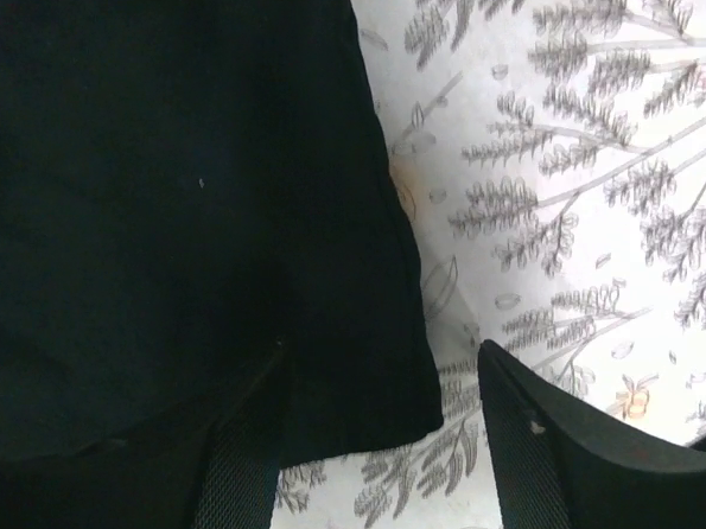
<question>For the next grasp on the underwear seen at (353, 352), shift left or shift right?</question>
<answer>Left</answer>
